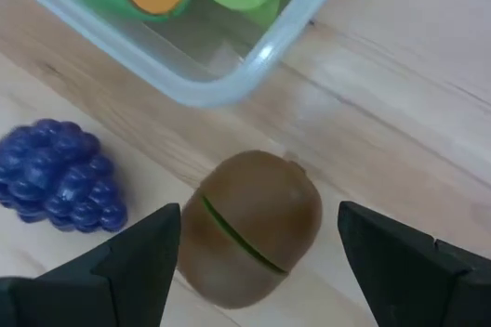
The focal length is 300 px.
Before I pick it up, is the brown kiwi at (254,228) wider than 0.026 meters? (Y/N) -> Y
What's the camera's distance to the brown kiwi at (254,228)? -> 0.108 meters.
